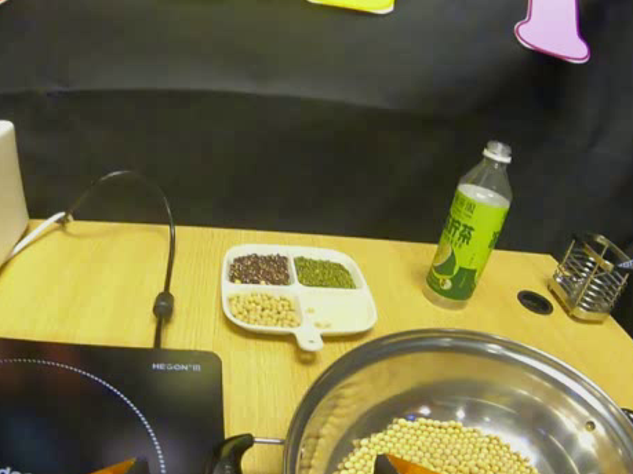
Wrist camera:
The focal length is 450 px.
The depth at the black induction cooktop at pixel (17, 455) is 6.6 in.
Of the wooden worktop at pixel (113, 290) and pixel (214, 4), the one with the larger depth is pixel (214, 4).
The camera is separated from pixel (436, 18) by 22.7 in.
The range from the camera to pixel (171, 141) is 24.2 in.
The distance from the black induction cooktop at pixel (17, 455) to the wooden worktop at pixel (113, 290) is 9.7 in.
The z-distance from the camera to pixel (515, 83) is 24.6 in.
